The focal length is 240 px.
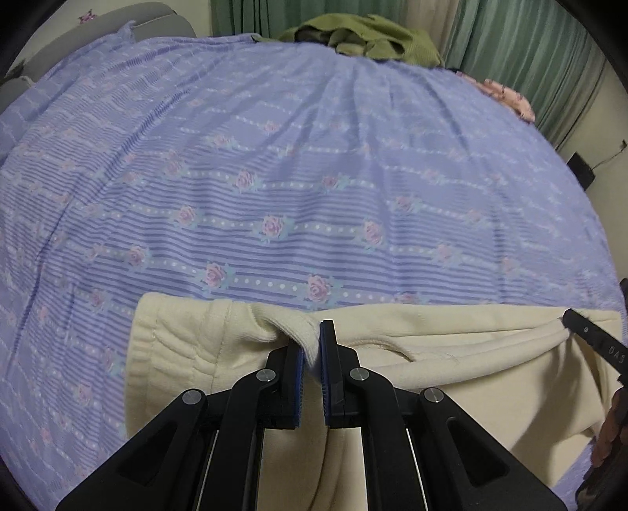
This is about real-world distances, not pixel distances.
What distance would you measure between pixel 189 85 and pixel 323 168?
0.410 meters

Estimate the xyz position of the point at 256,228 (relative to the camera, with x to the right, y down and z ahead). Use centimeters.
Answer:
(-4.7, -3.3, 20.2)

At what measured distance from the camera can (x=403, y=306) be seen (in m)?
0.155

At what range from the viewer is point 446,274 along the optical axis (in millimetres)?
192

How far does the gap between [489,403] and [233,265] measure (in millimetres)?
234

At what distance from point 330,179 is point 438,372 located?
0.191 meters

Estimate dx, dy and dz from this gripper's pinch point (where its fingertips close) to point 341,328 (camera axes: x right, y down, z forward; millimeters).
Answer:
(18, 2, 10)

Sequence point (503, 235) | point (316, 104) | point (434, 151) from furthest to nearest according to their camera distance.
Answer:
point (316, 104)
point (434, 151)
point (503, 235)

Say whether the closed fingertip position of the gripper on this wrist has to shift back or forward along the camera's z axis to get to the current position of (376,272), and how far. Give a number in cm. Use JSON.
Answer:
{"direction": "forward", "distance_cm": 5.6}

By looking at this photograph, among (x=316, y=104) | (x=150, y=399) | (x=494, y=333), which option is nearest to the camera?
(x=150, y=399)

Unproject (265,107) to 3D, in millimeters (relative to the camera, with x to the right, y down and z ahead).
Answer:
(-65, -229, 289)

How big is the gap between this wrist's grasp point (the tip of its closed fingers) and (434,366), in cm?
8.5

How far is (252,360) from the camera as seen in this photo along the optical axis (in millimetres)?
120

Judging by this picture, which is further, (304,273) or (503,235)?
(503,235)

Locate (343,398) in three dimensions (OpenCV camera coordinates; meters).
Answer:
(0.010, 0.042, 0.069)

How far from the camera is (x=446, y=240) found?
0.681ft

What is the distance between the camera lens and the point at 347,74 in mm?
389

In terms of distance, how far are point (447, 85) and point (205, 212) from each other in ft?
2.608

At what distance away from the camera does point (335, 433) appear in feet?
0.363

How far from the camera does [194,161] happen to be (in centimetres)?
23.3

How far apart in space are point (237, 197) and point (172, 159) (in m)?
0.118

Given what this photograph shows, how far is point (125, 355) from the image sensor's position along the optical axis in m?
0.150

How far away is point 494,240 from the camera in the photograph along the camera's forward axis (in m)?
0.210

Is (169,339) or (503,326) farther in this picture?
(503,326)

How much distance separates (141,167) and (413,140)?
357mm

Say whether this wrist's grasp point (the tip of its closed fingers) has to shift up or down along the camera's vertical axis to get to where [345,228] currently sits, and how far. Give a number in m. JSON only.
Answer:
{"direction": "up", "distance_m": 0.067}
